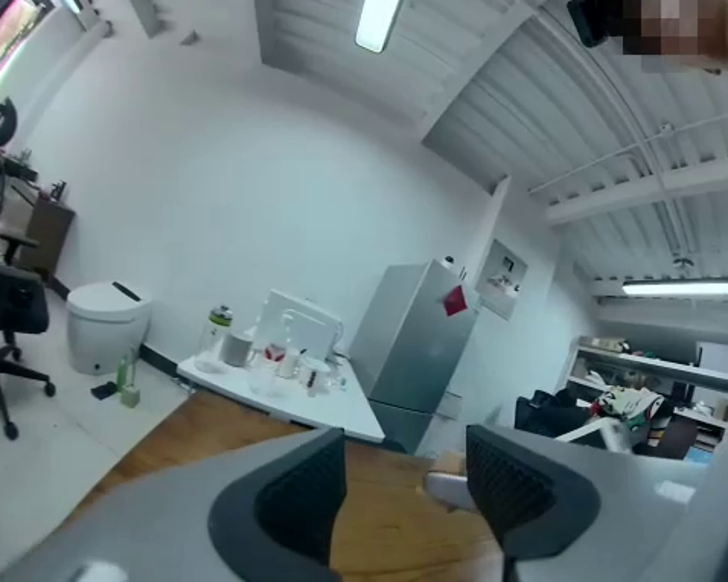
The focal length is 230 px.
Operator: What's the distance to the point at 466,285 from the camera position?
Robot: Around 1.33 m.
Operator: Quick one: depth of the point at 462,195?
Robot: About 2.00 m.
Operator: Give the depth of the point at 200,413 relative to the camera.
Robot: The depth is 0.42 m.
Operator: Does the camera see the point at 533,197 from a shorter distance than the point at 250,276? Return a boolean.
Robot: false
